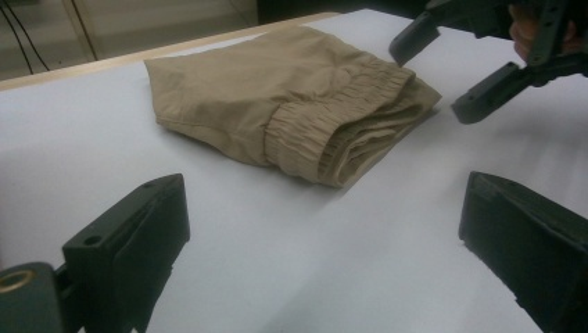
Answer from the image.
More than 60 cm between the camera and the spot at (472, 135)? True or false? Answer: false
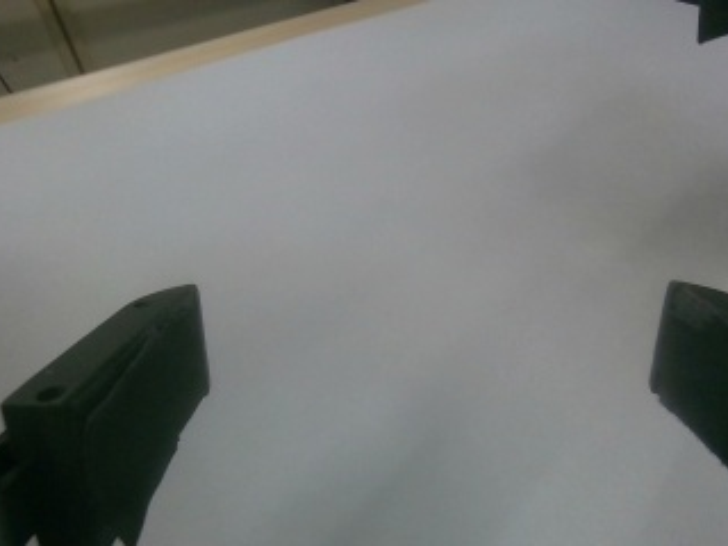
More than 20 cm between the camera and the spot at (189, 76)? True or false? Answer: true
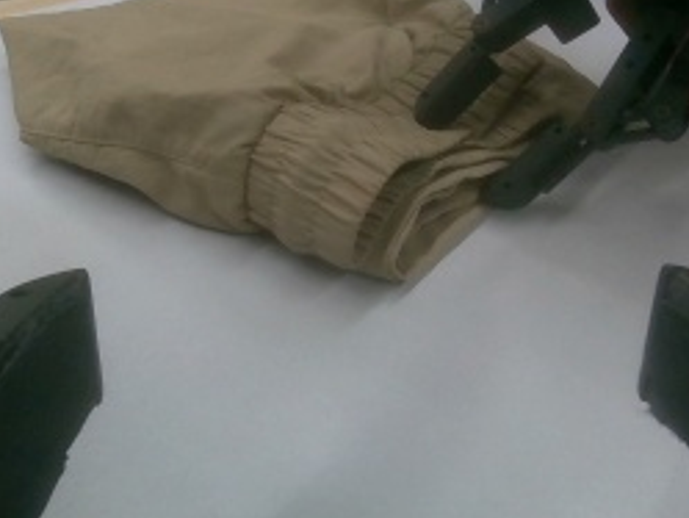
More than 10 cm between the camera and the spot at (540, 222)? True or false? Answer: true
